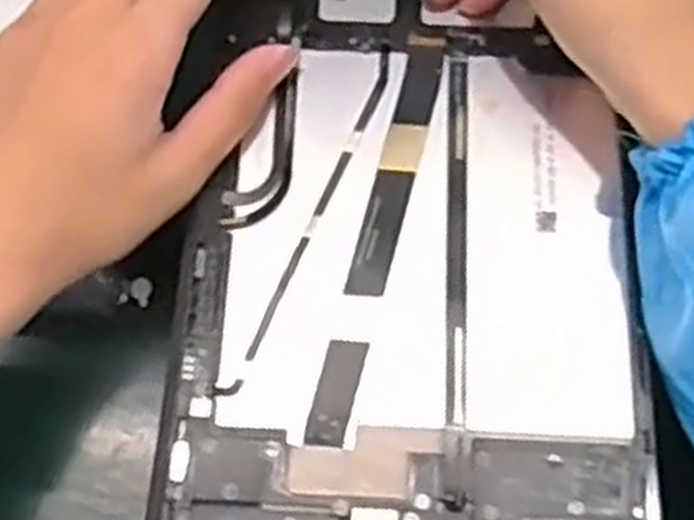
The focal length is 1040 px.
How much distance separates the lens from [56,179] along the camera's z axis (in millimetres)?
324

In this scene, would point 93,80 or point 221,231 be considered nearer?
point 93,80

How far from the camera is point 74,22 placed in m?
0.330

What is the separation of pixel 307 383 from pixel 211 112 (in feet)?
0.314

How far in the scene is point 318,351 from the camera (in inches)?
13.45

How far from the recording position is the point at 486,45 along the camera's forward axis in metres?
0.375

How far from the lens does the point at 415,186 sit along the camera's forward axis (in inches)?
14.20

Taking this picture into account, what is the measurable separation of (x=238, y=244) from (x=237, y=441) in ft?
0.219

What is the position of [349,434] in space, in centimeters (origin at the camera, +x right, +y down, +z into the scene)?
(0.1, 5.5, 33.4)

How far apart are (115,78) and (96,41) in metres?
0.015

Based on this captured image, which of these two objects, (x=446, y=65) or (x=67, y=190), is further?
(x=446, y=65)

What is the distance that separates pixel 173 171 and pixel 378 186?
0.231ft

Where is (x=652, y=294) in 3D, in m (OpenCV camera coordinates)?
(0.100, 0.011, 0.344)

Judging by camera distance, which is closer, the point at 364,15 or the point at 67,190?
the point at 67,190

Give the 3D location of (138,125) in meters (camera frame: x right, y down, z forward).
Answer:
(-0.067, -0.044, 0.331)

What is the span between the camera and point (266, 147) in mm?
368

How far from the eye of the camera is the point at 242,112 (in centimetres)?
35.5

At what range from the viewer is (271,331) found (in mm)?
345

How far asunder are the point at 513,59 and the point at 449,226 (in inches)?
2.74

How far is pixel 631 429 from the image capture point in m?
0.335

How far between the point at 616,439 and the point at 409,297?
0.259 ft
